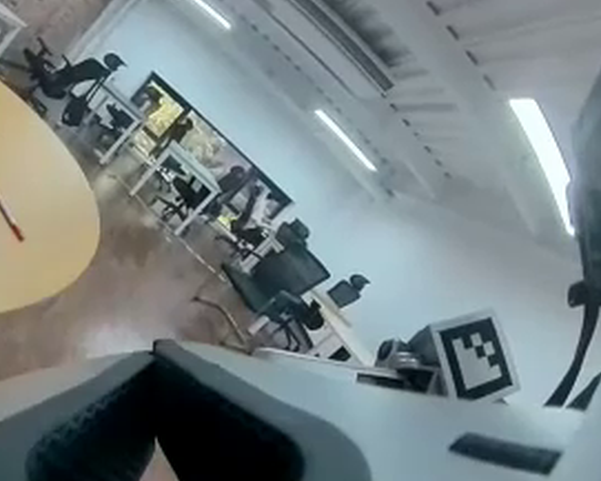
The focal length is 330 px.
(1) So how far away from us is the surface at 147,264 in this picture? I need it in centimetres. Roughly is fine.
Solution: 246 cm.
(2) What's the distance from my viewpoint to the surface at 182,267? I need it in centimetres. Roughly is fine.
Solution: 316 cm.
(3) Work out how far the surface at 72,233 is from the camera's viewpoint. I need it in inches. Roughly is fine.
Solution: 19 in.
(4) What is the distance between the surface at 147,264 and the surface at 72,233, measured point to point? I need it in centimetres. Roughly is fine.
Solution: 213 cm.
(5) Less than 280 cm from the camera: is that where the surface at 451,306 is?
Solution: No.
